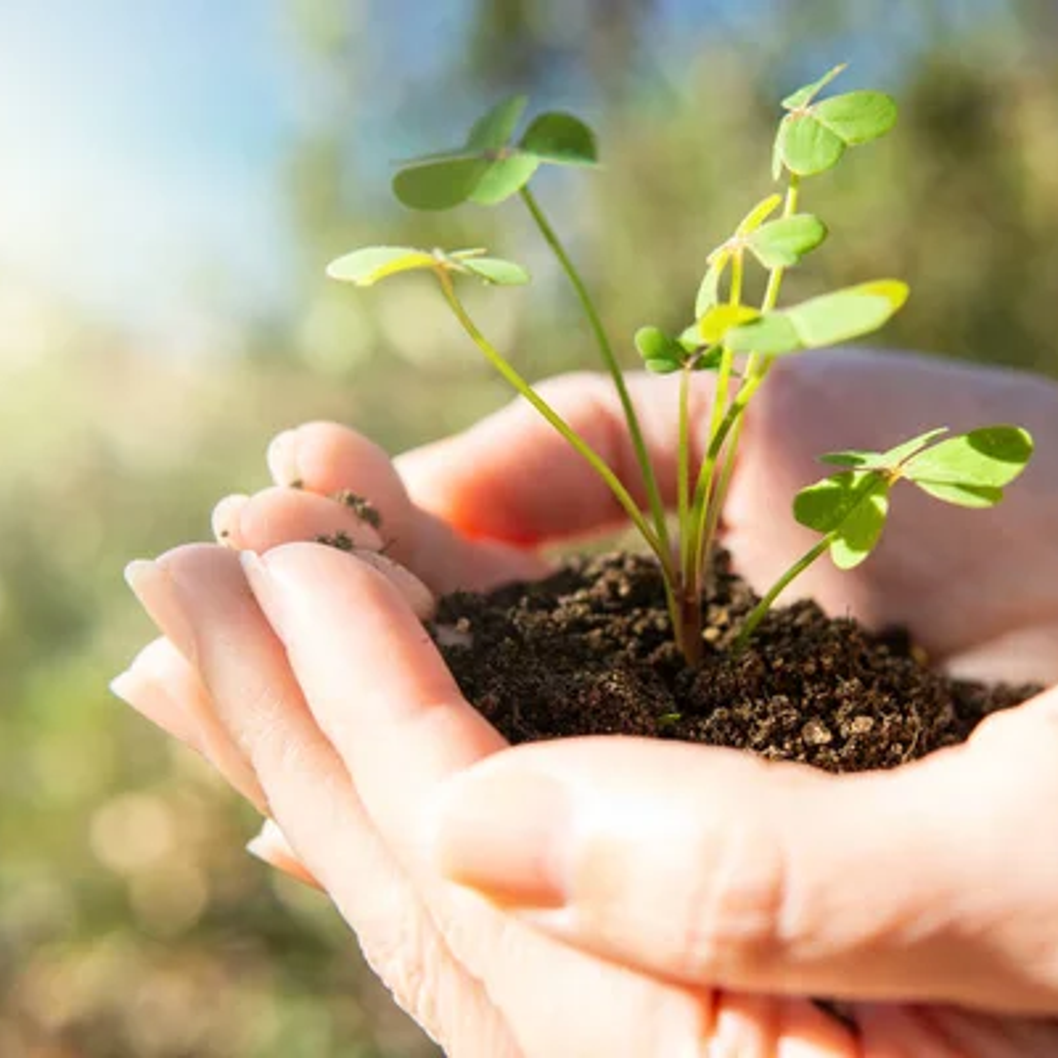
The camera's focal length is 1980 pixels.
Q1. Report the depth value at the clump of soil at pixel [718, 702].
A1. 28.7 centimeters.

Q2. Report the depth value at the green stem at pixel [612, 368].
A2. 29.1 centimeters.

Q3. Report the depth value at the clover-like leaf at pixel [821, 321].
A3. 23.2 centimeters.

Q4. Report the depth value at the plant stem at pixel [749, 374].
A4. 27.8 centimeters.

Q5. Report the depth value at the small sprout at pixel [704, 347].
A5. 27.8 centimeters.

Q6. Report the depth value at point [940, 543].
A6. 35.9 centimeters.

